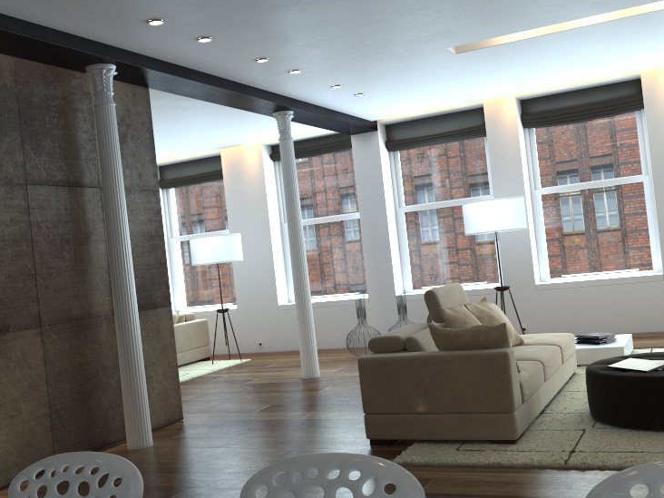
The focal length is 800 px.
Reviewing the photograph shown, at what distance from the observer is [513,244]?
33.1 ft

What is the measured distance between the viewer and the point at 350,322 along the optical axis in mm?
11045

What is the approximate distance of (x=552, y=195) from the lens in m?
10.2

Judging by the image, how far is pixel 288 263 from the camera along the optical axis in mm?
11785

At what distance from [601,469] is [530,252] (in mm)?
5902

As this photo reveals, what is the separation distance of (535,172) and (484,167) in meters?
0.66

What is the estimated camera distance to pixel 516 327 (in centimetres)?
1010

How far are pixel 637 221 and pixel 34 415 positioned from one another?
24.1ft

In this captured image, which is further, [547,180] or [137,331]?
[547,180]

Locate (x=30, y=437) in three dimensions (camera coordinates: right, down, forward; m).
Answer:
(-2.04, 1.28, 5.37)

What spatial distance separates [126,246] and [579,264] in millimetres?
6157

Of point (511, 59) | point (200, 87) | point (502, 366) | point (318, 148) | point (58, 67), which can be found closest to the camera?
point (502, 366)

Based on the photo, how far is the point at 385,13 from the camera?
5883 mm

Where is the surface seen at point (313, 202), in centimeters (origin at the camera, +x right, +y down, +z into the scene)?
(-27, -67, 1163)

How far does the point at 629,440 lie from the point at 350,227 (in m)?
6.91

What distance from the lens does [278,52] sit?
21.7 ft

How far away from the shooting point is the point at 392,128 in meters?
11.0

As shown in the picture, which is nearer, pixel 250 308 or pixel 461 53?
pixel 461 53

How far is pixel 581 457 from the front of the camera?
4.49 meters

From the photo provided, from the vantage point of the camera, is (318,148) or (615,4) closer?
(615,4)

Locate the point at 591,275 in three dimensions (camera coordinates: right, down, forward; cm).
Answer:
(320, 32, 1004)

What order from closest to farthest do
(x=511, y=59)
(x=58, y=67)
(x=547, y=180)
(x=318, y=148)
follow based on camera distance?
(x=58, y=67) → (x=511, y=59) → (x=547, y=180) → (x=318, y=148)

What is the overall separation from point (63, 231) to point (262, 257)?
5.82 metres
